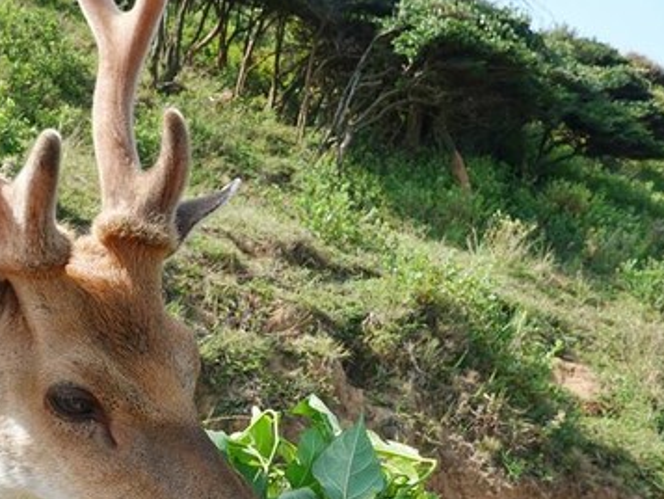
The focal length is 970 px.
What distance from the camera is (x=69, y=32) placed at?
11.8 metres

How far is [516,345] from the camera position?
7727 mm

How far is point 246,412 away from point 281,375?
50cm

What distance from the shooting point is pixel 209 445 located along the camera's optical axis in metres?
2.22

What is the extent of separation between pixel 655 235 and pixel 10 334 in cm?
1622

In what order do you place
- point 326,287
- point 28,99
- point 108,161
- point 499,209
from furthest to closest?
point 499,209 > point 28,99 > point 326,287 > point 108,161

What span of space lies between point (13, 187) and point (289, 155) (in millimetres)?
10064

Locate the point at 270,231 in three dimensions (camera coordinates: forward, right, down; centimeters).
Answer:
(746, -48, -13)

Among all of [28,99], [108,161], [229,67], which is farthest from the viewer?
[229,67]

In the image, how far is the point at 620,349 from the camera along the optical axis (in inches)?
379

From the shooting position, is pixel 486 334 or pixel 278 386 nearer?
pixel 278 386

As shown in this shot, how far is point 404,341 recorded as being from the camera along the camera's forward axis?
22.6 ft

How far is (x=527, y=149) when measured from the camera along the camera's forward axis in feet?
60.5

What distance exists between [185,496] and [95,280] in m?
0.56

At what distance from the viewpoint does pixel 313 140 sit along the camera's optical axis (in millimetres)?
13202

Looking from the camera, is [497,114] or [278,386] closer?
[278,386]

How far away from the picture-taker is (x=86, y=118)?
29.4 feet

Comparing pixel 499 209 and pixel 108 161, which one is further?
pixel 499 209

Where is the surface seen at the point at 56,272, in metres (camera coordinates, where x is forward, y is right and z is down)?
(2.24, -0.65, 0.05)

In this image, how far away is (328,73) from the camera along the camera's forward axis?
15363 mm

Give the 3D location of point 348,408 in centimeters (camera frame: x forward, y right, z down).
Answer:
(598, 10, 98)

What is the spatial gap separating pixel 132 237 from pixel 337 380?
371 centimetres

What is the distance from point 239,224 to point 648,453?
3.63 meters
